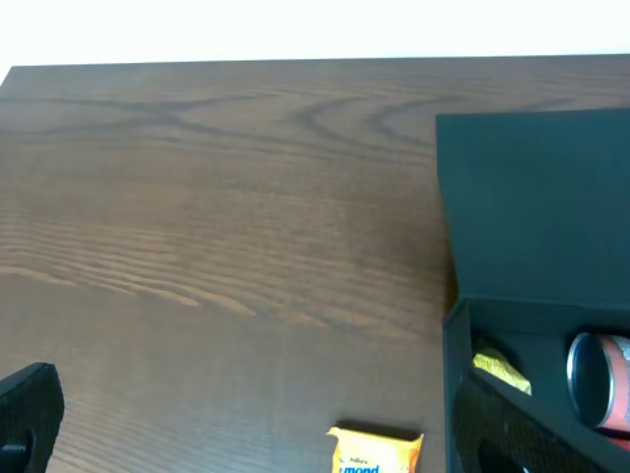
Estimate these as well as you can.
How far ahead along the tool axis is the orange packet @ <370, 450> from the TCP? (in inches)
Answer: About 6.3 in, forward only.
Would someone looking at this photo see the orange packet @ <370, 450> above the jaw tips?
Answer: No.
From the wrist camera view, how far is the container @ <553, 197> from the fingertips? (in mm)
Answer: The gap is 425 mm.
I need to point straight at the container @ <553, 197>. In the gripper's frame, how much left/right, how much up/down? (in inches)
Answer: It's 11.2 in to the right and 2.8 in down in the gripper's frame.
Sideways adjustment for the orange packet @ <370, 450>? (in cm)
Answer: Something like 9.4 cm to the right.
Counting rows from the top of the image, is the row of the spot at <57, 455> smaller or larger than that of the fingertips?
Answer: The row number is larger for the spot at <57, 455>.
